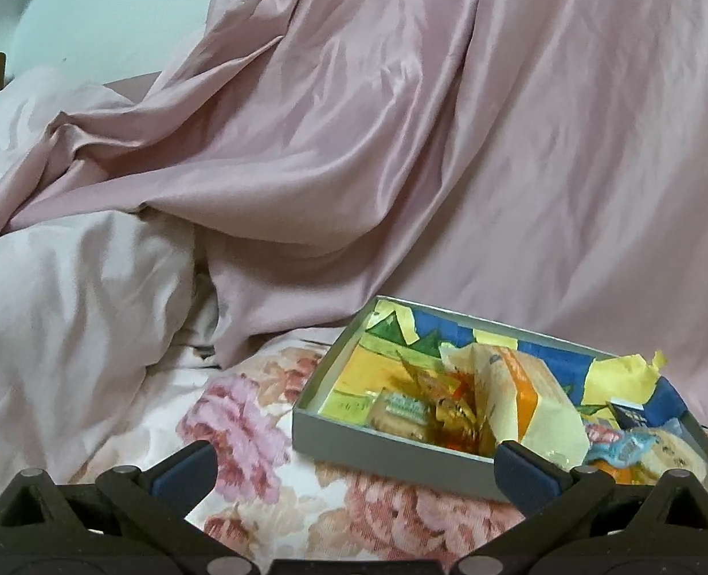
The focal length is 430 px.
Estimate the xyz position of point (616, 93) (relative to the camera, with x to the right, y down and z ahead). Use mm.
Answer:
(344, -271, 451)

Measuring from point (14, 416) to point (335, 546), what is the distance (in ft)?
0.786

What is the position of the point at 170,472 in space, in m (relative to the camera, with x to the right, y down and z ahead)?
(-0.050, 0.049, 0.101)

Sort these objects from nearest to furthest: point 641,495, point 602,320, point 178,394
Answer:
point 641,495, point 178,394, point 602,320

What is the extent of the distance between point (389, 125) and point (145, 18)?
66.5cm

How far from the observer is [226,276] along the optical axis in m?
0.409

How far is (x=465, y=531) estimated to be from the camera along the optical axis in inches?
10.36

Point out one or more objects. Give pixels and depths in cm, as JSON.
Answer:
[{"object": "shallow grey box", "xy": [386, 451], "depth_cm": 24.6}, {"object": "pale quilt", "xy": [7, 318], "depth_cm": 20.6}, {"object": "small green-labelled biscuit pack", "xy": [400, 411], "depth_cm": 28.3}, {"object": "tall orange-and-cream bag", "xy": [523, 388], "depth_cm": 23.5}]

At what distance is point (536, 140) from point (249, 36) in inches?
15.20

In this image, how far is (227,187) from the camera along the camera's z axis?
1.127 feet

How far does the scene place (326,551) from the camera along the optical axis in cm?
25.7

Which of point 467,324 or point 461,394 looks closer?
point 461,394

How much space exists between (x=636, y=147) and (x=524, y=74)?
18.0 cm

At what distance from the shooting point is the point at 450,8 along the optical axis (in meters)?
0.437

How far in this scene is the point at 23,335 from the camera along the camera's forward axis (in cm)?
21.6

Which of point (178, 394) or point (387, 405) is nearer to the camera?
point (387, 405)

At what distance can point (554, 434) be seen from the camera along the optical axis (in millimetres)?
223

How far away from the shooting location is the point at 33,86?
1.625 feet
